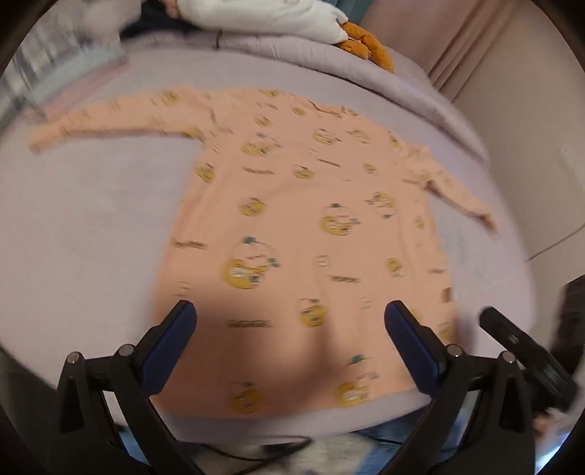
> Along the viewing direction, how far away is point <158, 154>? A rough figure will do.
7 in
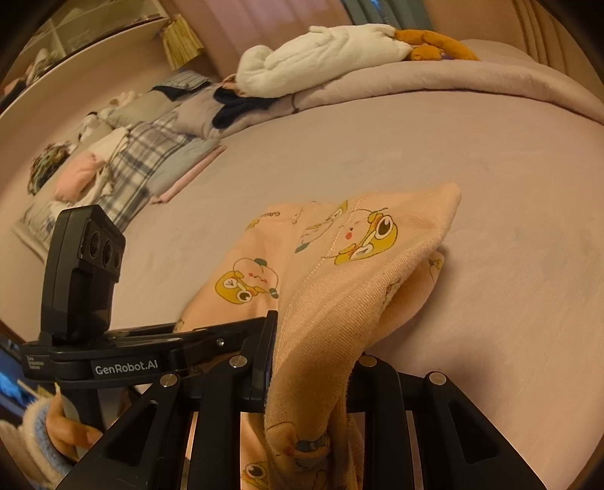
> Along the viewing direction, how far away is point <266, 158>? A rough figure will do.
17 in
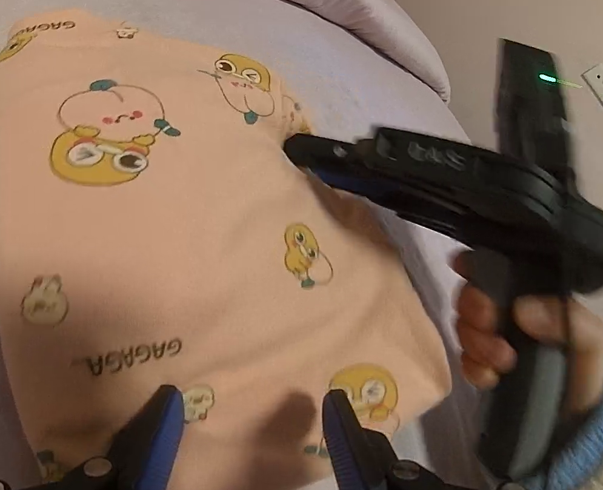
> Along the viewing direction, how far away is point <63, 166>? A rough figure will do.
4 in
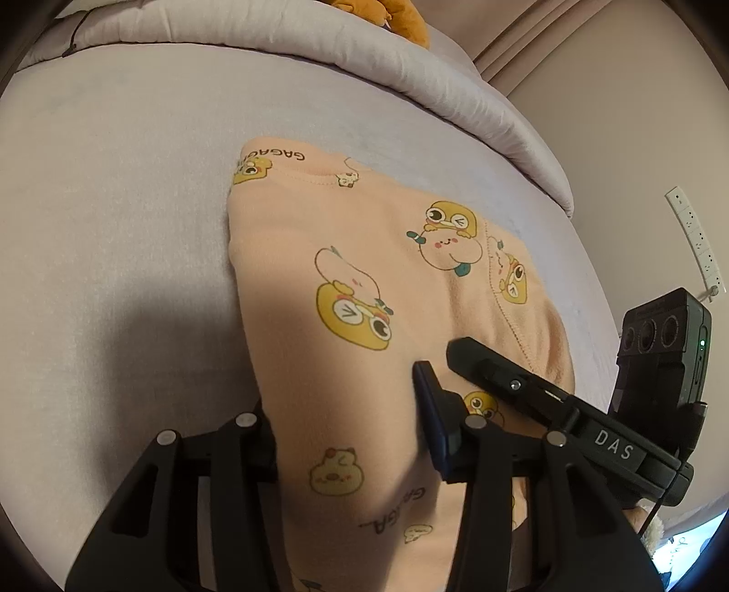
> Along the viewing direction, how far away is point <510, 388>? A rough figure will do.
5 in
